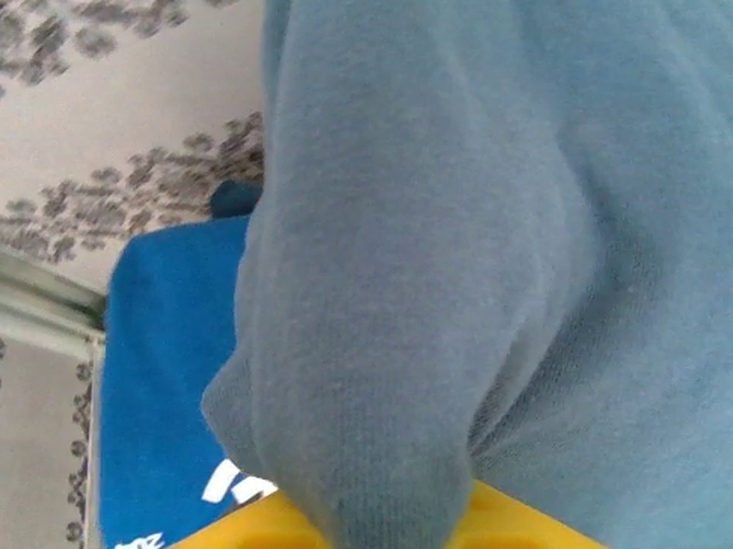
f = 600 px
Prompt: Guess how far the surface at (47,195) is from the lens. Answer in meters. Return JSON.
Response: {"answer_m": 0.345}

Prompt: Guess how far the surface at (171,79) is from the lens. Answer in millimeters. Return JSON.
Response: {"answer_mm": 276}

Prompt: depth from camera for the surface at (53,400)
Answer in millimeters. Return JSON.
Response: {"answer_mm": 434}

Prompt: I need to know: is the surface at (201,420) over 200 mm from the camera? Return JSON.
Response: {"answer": true}

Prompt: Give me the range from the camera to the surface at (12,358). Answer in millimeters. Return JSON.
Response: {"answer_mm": 412}

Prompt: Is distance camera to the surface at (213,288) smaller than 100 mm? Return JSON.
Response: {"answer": false}

